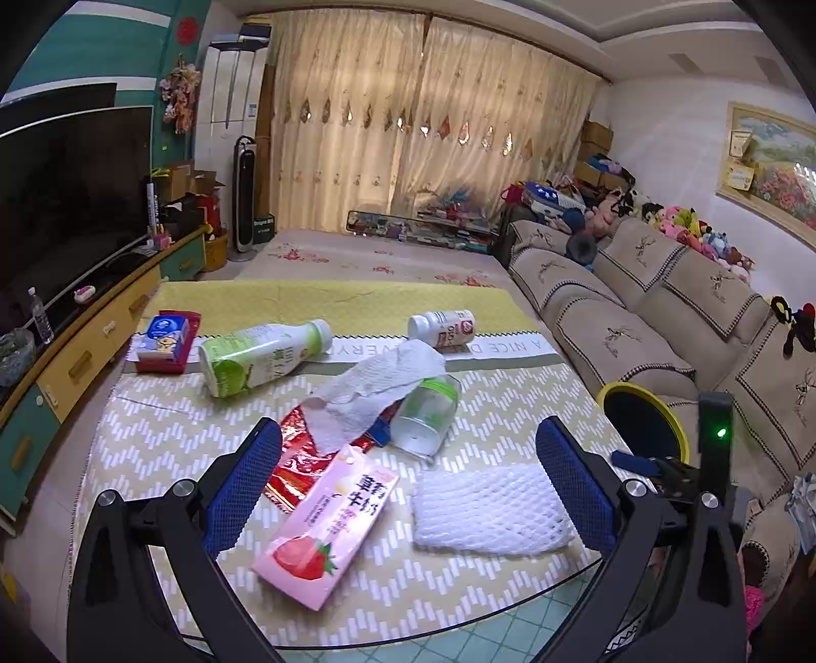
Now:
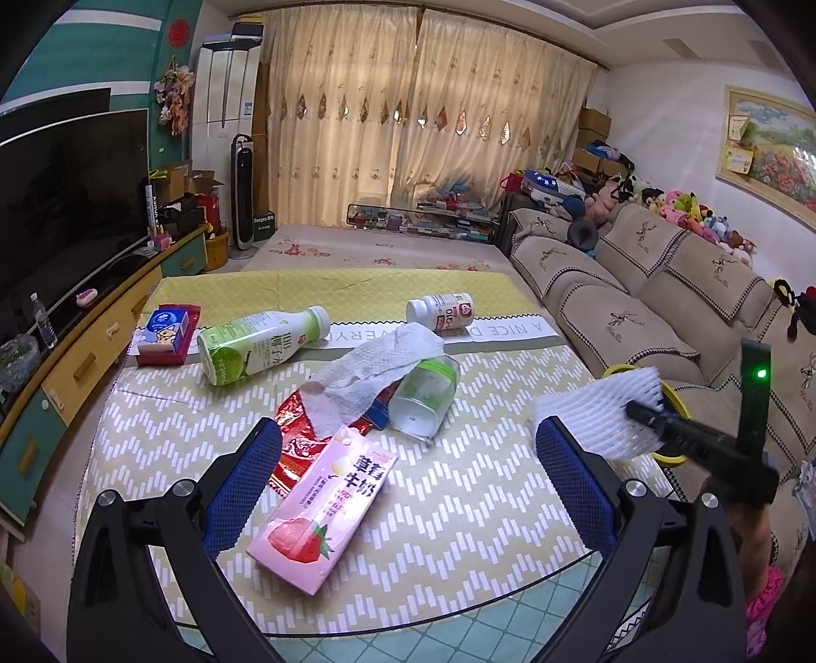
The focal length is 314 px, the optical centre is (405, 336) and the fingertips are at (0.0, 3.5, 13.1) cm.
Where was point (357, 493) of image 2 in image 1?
[360, 511]
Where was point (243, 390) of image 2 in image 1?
[244, 402]
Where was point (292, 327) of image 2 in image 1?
[294, 341]
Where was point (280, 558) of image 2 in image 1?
[284, 575]
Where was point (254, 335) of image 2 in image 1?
[257, 348]
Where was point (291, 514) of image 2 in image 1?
[295, 532]
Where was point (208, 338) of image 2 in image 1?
[210, 350]
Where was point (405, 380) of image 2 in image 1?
[407, 399]
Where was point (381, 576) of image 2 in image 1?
[382, 591]
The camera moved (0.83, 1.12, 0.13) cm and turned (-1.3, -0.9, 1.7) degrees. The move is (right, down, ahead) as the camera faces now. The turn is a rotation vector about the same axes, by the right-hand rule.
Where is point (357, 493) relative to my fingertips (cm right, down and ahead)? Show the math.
Match in image 1: (360, 511)
Lens distortion: significant, but it mostly cancels in the depth
Corrected for the turn = (360, 511) rotated by (1.3, 0.9, -1.7) degrees = (371, 503)
Disparity in x = 371 - 357 = 14 px
Pixels from centre = 371 - 405 = -34 px
Depth = (focal length * move right - pixels from centre * move ahead) / disparity = (314 * 0.83 - (-34) * 0.13) / 14 = (260.62 - (-4.42)) / 14 = 265.04 / 14 = 18.9 cm
Right of the camera ~ -3.2 cm
Down from the camera ~ 10.4 cm
From the fingertips = (right, down, depth) - fingertips = (-3.2, 10.4, 18.9) - (0.0, 3.5, 13.1) = (-3.2, 6.9, 5.8) cm
Between the fingers? no
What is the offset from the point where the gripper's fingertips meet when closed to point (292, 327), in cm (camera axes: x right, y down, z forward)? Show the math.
Match in image 1: (294, 341)
Lens distortion: too large to triangulate
Depth ~ 32.4 cm
Right of the camera ~ -12.2 cm
Down from the camera ~ -1.0 cm
From the fingertips = (right, down, depth) - fingertips = (-12.2, -1.0, 32.4) - (0.0, 3.5, 13.1) = (-12.2, -4.5, 19.3) cm
Between the fingers? no
